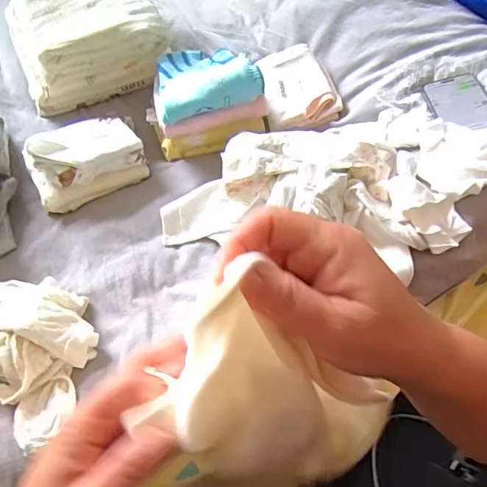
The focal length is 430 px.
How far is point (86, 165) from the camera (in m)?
0.587
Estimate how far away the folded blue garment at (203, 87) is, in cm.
63.9
